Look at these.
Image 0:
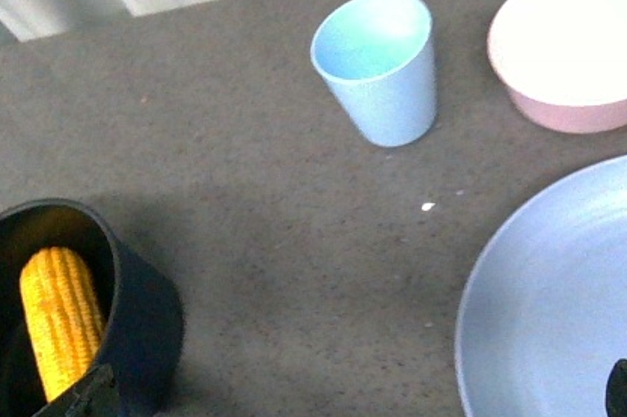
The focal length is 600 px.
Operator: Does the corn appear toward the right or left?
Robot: left
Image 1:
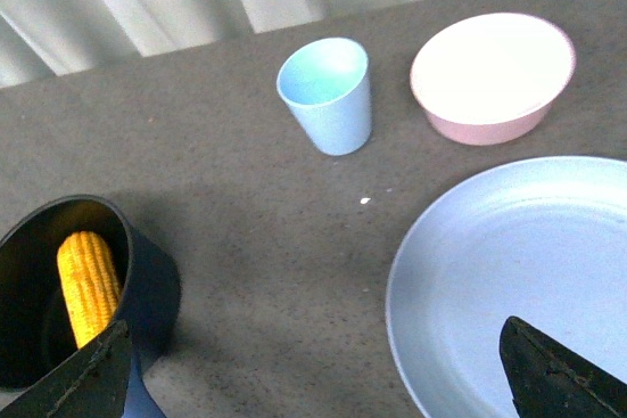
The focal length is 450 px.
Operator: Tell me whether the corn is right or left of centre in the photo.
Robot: left
